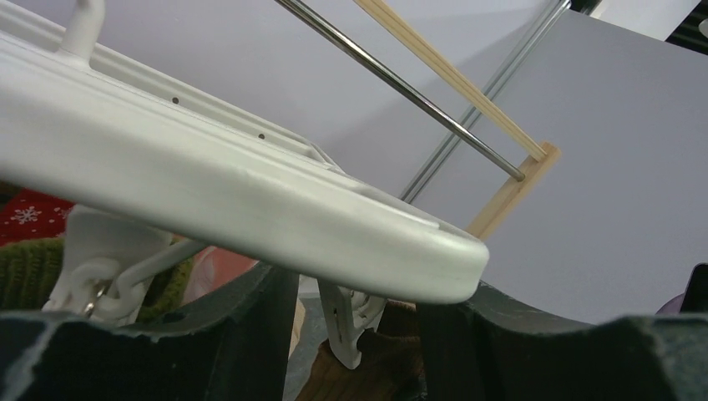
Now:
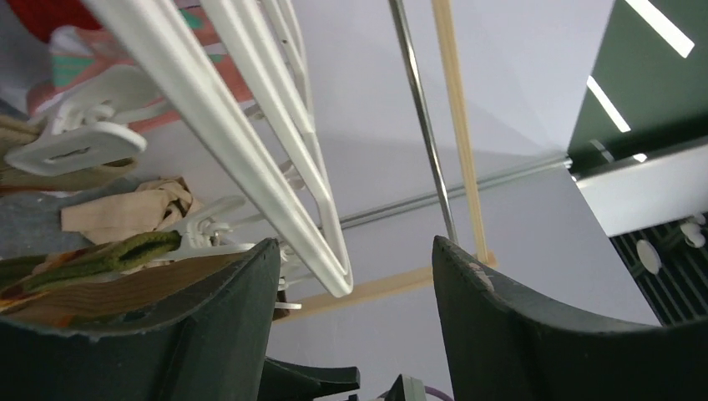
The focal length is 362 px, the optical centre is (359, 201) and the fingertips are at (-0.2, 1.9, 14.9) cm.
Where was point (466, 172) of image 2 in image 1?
[467, 93]
